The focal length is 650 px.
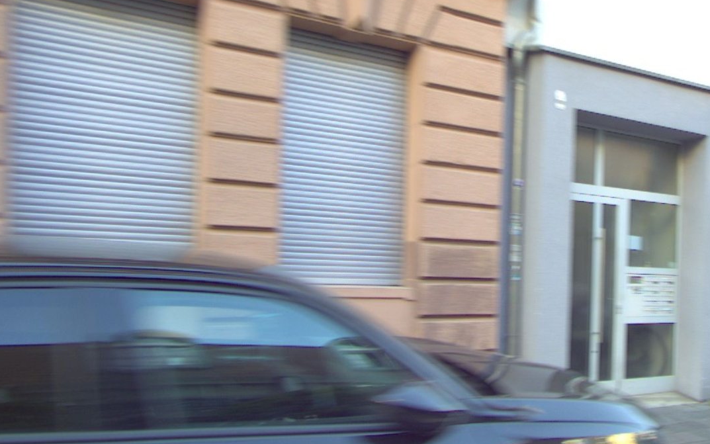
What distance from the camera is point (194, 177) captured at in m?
5.33

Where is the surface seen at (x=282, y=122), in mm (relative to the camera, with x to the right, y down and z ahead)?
(-577, -786, 5691)

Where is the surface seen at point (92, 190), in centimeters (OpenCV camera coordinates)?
(-187, -21, 519)

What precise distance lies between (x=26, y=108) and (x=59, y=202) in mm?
652

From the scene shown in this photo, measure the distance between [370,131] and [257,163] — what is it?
3.96ft

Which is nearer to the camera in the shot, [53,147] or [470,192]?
[53,147]

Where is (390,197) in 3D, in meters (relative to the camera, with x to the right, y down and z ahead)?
(0.34, -0.22, 6.11)

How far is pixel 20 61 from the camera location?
16.7 feet

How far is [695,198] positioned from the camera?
7.10 meters

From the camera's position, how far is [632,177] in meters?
7.80

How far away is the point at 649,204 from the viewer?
7.97 meters

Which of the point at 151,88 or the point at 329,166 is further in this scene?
the point at 329,166

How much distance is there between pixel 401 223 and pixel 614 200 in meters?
2.63

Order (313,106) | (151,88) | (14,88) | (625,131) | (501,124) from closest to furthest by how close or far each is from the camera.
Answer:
(14,88) → (151,88) → (313,106) → (501,124) → (625,131)

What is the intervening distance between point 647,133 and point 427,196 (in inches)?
122

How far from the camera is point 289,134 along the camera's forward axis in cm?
570

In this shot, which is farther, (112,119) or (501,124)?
(501,124)

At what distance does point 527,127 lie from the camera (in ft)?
20.8

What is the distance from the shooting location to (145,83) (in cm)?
539

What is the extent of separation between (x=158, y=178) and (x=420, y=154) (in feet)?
6.99

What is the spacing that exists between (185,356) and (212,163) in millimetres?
2144

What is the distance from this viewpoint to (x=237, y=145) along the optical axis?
529 centimetres

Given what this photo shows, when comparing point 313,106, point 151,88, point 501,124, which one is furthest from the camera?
point 501,124
